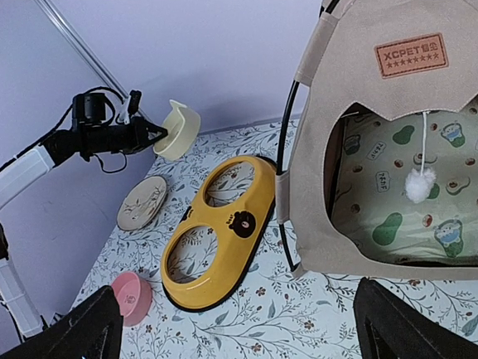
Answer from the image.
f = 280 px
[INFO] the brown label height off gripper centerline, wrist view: Up 8.5 cm.
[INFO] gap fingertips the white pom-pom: 34.6 cm.
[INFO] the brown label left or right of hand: Right.
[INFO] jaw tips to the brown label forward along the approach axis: 15.5 cm.
